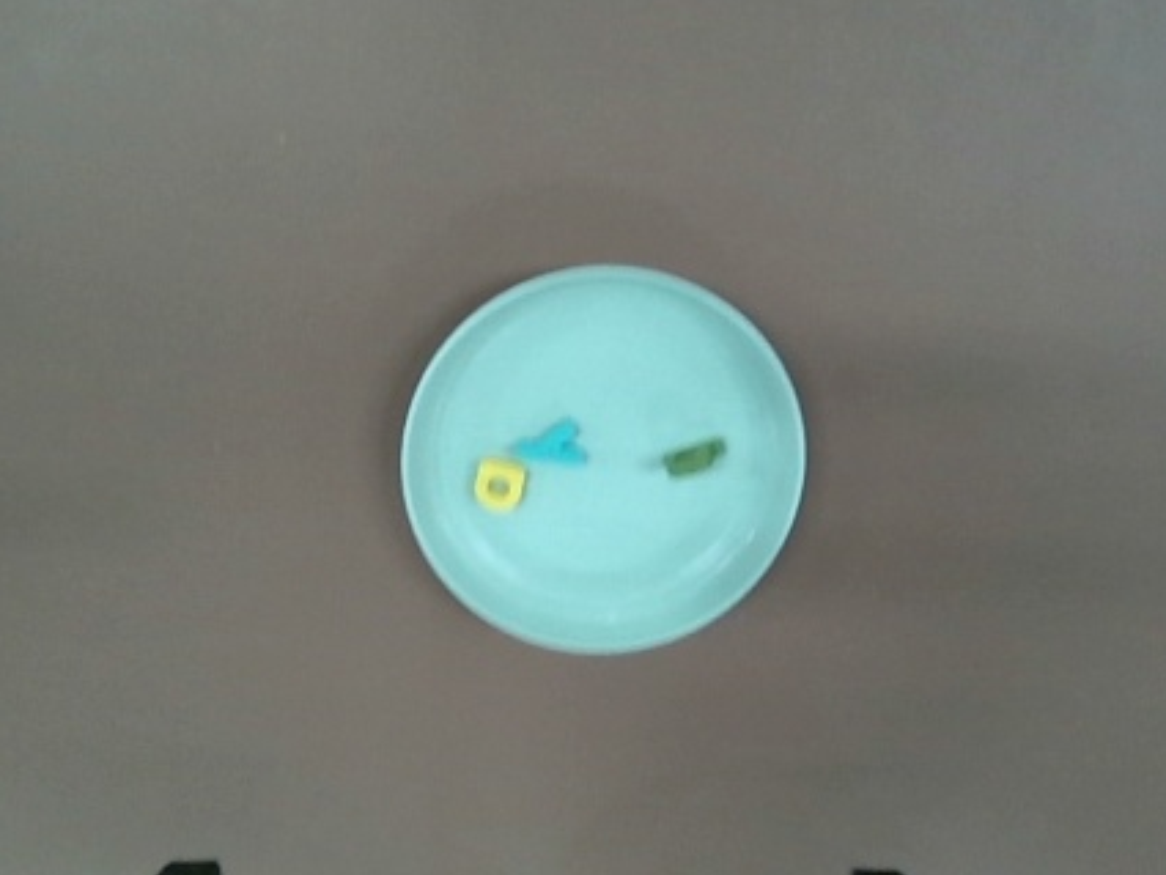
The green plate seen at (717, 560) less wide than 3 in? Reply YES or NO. NO
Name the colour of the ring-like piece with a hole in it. Yellow
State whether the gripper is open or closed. Open
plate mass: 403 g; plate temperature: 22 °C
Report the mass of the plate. 403 g
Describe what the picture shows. A pale turquoise round plate holding three small pieces, one yellow, one blue and one green, sits on a plain brownish-grey surface, with two dark gripper tips at the bottom edge.
